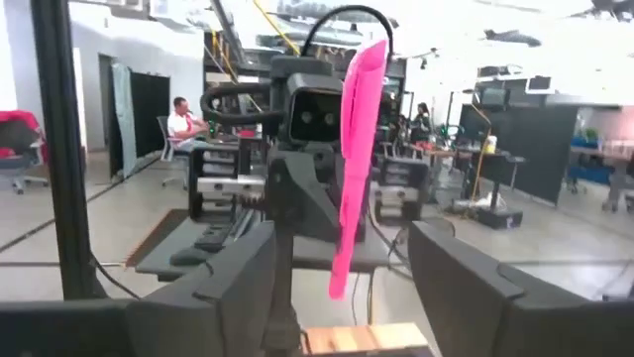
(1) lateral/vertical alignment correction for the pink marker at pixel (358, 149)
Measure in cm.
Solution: 1.1 cm right; 1.5 cm up
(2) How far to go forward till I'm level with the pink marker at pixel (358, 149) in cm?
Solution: 5.5 cm
